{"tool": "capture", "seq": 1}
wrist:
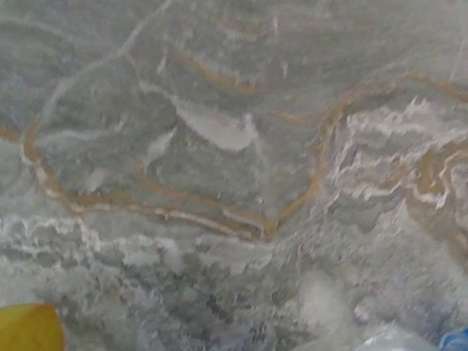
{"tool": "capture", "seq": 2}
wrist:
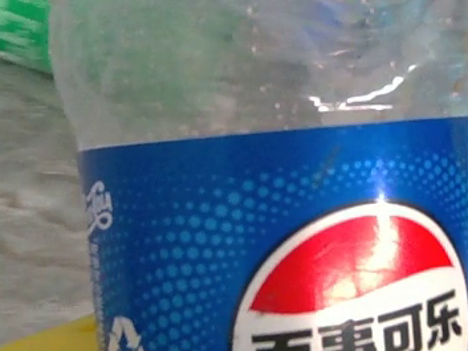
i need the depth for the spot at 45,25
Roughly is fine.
Estimated at 21 cm.

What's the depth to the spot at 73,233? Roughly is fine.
Roughly 23 cm.

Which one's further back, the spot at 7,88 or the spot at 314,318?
The spot at 7,88 lies farther out.

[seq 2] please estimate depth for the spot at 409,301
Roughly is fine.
It's 5 cm away.

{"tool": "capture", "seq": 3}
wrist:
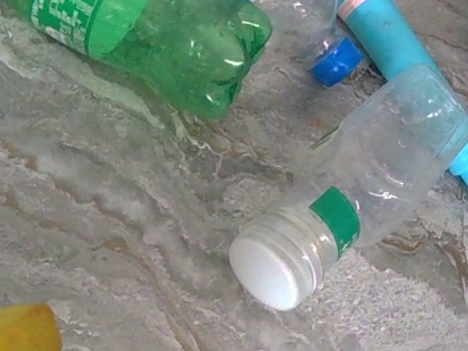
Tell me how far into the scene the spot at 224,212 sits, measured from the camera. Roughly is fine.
27 cm or so.

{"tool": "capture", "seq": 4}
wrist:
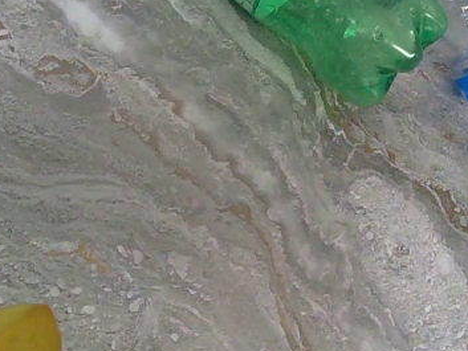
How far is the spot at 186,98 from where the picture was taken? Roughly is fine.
The depth is 22 cm.

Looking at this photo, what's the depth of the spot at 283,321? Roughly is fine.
That's 21 cm.

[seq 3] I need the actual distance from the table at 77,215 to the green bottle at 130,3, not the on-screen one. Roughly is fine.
Close to 9 cm.

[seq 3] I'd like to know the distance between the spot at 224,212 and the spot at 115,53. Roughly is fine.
About 9 cm apart.

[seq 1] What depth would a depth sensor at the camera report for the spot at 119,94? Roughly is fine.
18 cm from the camera.

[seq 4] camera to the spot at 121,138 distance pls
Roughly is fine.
It's roughly 21 cm from the lens.

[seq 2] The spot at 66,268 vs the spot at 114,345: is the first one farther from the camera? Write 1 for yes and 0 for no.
1

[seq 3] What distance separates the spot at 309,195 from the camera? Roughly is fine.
Roughly 24 cm from the viewpoint.

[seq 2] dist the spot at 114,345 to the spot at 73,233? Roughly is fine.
I'd say 18 cm.

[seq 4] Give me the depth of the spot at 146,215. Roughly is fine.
I'd estimate 20 cm.

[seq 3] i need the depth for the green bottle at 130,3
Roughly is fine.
It's 23 cm away.

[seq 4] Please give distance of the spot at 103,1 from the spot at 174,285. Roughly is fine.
Approximately 12 cm.

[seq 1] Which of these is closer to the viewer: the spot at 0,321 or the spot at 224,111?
That would be the spot at 0,321.

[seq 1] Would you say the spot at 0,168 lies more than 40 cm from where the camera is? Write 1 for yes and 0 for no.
0

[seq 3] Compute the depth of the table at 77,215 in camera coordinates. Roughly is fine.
I'd estimate 24 cm.

